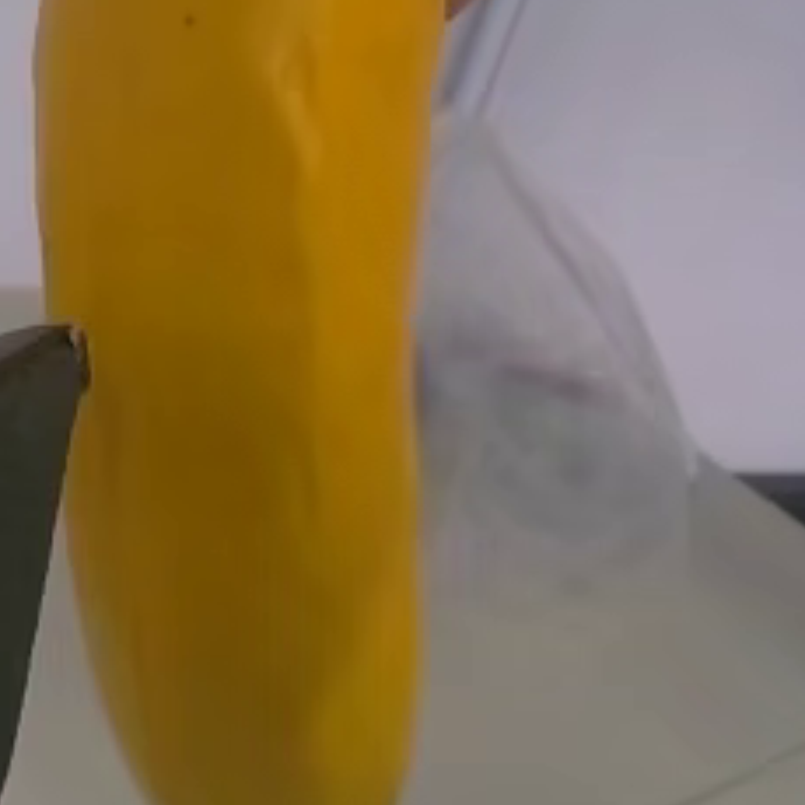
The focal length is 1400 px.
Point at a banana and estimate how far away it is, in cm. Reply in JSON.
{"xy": [246, 222], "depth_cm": 9.8}
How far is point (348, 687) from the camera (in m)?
0.110
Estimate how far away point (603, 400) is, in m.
0.569
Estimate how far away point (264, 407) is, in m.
0.101
